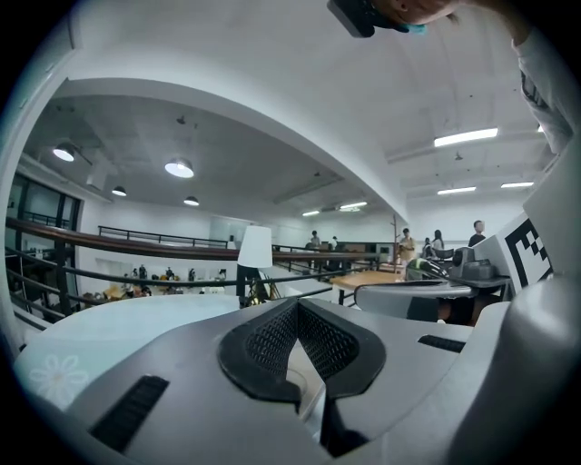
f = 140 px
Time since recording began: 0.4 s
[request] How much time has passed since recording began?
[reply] 0.4 s
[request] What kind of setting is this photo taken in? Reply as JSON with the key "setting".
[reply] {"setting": "large indoor room with railings"}
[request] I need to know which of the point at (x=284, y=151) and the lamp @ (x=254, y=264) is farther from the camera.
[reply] point at (x=284, y=151)
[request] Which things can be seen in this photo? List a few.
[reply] Gripper, railings, ceiling lights, tables, people
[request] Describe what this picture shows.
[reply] A fisheye view past a gripper's black textured fingers shows a large white indoor space with railings, ceiling lights, tables and several people in the background.
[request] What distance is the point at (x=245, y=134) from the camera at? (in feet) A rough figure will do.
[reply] 8
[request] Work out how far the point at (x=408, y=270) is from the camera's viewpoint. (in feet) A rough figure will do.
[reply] 4
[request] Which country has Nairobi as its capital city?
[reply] Nairobi is the capital of Kenya.
